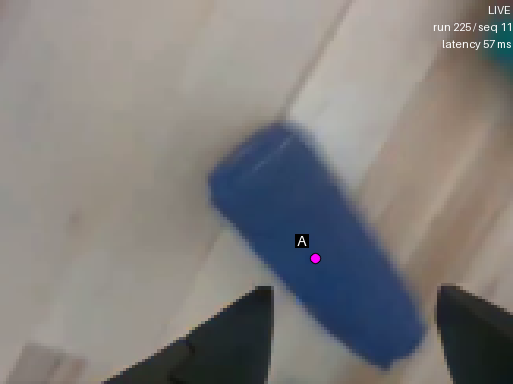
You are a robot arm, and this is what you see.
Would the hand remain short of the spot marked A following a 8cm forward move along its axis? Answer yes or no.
no
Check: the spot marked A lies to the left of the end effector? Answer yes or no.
yes
